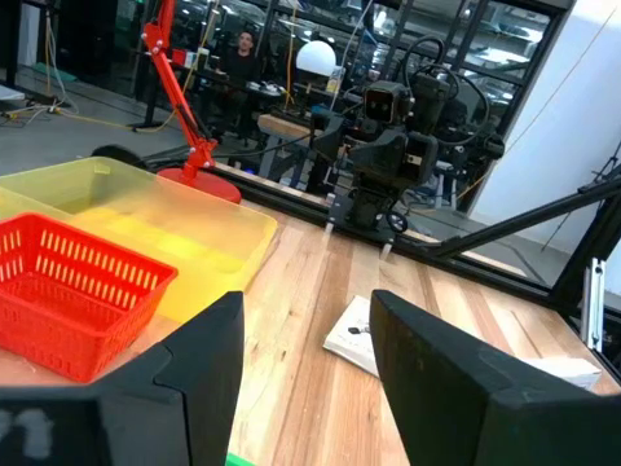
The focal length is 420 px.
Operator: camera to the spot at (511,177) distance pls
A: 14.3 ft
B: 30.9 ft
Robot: A
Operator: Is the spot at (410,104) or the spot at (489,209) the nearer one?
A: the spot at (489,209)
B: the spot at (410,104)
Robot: B
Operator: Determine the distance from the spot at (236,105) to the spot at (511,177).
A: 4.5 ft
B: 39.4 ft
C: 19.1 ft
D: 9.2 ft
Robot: D
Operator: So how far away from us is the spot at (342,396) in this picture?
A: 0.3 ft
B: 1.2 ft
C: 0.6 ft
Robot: B
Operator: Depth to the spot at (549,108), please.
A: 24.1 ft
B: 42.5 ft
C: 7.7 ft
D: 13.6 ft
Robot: D
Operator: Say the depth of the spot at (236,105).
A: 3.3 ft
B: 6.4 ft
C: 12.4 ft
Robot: C
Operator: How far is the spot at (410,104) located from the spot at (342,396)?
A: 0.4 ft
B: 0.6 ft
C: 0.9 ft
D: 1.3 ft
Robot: D
